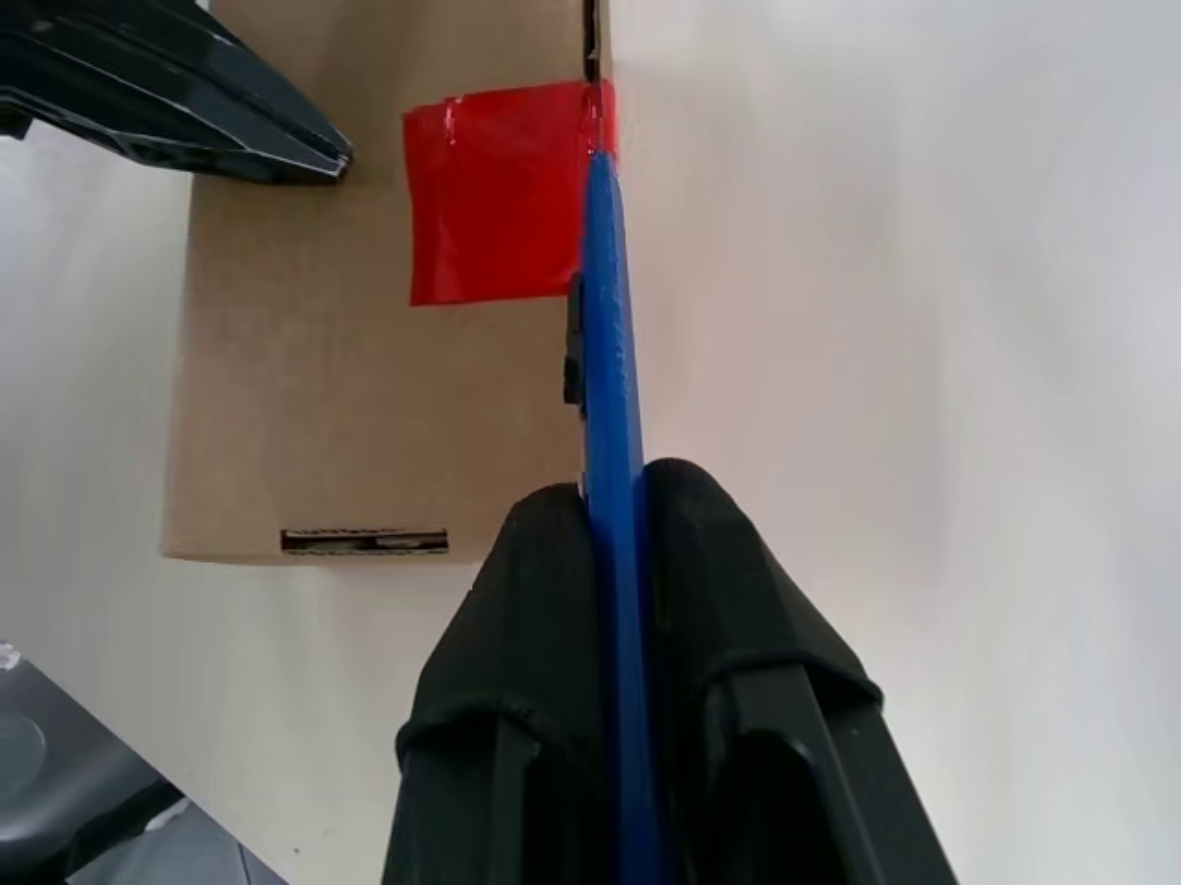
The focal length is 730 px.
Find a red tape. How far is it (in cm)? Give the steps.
Location: (499, 161)
Opposite edges: (506, 90), (519, 298)
Size in the image = sqrt((519 - 506)^2 + (298 - 90)^2) = 208 px
Actual size: about 4.4 cm
Depth = focal length * actual size / size in the image = 730 * 4.4 / 208 = 15.4 cm
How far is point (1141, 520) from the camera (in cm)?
17.3
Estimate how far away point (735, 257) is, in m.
0.200
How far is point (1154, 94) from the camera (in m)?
0.189
